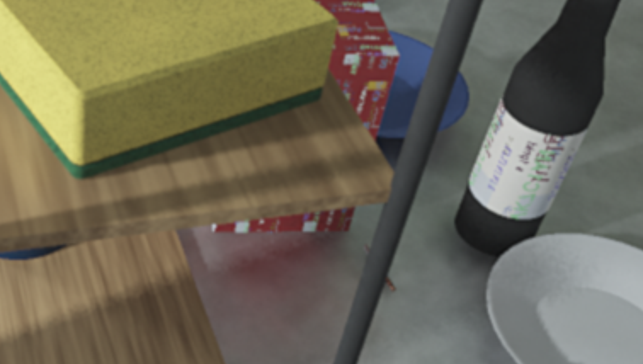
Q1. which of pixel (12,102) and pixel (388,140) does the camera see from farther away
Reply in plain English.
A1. Pixel (388,140), it's more distant.

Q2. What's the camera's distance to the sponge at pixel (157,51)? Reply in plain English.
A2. Around 330 mm.

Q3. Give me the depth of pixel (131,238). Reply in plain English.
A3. It's roughly 668 mm from the lens.

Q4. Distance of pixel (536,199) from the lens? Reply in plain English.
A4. Estimated at 700 mm.

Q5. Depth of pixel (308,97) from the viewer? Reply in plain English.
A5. That's 383 mm.

